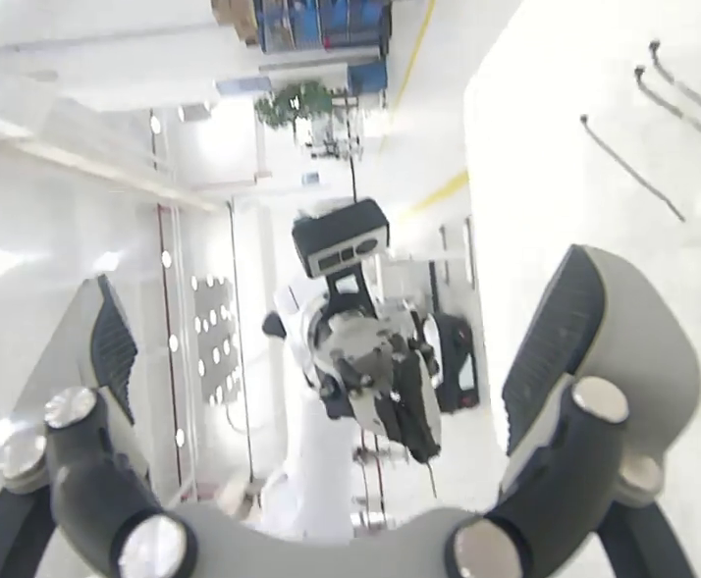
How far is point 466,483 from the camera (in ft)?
12.57

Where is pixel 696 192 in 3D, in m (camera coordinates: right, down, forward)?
(0.215, -0.062, 0.283)

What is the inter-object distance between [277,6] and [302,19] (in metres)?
0.33

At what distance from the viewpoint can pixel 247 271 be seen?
791.0cm

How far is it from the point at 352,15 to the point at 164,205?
4.80 m

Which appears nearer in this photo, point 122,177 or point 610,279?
point 610,279

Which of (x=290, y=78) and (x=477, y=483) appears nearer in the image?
(x=477, y=483)

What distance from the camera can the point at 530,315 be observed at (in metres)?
0.56

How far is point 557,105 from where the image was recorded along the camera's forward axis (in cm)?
42.9

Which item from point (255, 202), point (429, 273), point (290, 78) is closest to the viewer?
point (429, 273)

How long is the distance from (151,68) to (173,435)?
6.27 m

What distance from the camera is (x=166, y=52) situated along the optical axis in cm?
512.4

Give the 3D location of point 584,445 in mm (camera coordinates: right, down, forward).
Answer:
(36, 24, 74)

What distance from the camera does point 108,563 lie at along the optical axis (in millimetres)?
62

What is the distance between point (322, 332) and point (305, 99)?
6138 mm

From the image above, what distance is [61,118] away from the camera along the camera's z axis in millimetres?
5292

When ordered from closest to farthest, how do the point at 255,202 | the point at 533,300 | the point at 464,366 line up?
the point at 533,300 → the point at 464,366 → the point at 255,202

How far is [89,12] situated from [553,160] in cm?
650.3

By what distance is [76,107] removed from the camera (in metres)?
5.52

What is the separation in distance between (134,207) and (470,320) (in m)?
6.62

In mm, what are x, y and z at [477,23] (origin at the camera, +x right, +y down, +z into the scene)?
(723, -1538, 2405)

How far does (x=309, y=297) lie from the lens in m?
0.43
